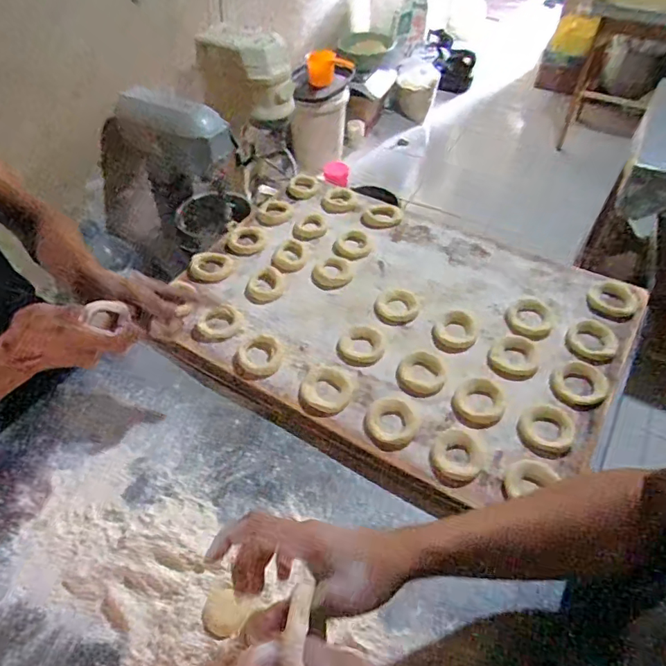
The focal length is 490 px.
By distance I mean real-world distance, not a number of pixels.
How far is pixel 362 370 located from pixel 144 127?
1422 millimetres

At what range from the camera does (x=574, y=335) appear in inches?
26.15

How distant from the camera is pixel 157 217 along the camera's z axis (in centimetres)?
191.1

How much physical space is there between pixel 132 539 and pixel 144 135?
5.065 ft

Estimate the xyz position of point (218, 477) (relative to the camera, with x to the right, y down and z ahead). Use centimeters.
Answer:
(-13.6, 17.2, 56.5)

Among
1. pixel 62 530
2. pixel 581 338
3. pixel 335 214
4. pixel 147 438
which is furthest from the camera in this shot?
pixel 335 214

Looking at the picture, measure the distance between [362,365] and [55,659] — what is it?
454 mm

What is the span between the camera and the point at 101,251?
1688 millimetres

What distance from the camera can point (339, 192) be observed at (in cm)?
87.2

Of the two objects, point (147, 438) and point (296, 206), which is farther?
point (296, 206)

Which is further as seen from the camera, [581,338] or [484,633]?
[581,338]

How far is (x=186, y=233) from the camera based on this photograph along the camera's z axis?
6.372 ft

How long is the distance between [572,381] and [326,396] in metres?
0.308

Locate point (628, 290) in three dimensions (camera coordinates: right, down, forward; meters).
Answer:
(0.421, -0.059, 0.724)

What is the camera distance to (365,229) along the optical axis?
0.819 m

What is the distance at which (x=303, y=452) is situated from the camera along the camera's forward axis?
0.588 meters

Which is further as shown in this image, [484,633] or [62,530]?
[62,530]

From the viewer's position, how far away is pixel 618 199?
1.414 meters

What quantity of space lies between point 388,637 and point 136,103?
1677 millimetres

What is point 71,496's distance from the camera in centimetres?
54.4

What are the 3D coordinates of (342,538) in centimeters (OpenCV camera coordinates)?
(0.7, 15.9, 37.2)

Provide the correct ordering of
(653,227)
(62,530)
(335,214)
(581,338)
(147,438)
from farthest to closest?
1. (653,227)
2. (335,214)
3. (581,338)
4. (147,438)
5. (62,530)

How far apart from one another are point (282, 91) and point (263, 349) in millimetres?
1446
